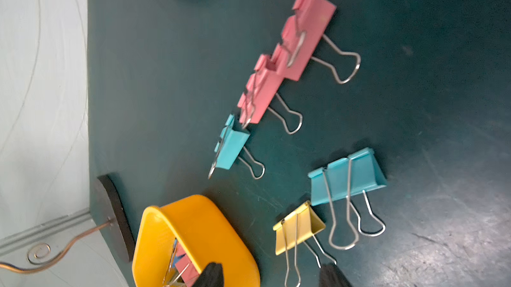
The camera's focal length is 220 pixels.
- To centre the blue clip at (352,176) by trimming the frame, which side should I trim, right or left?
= left
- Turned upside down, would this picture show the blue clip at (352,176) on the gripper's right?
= no
